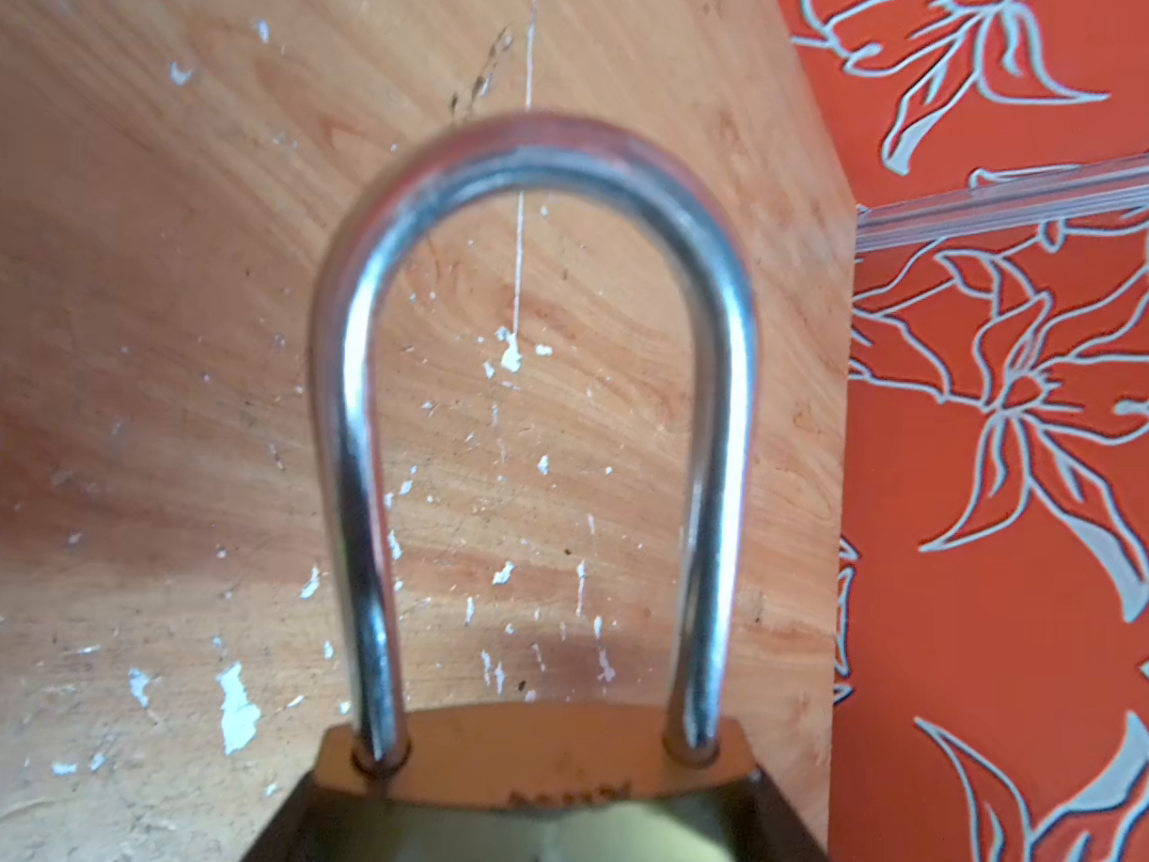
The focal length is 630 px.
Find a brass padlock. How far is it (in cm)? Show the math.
Pixel: (527, 829)
Endpoints: (334, 570), (735, 567)
Span in the image = sqrt((735 - 334)^2 + (570 - 567)^2) = 401 px
Actual span ≈ 4.6 cm
Distance = focal length * actual span / span in the image = 630 * 4.6 / 401 = 7.2 cm
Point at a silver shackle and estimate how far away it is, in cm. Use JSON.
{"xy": [515, 151], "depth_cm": 5.7}
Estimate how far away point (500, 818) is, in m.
0.072
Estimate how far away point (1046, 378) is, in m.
0.652
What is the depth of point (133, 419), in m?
0.139
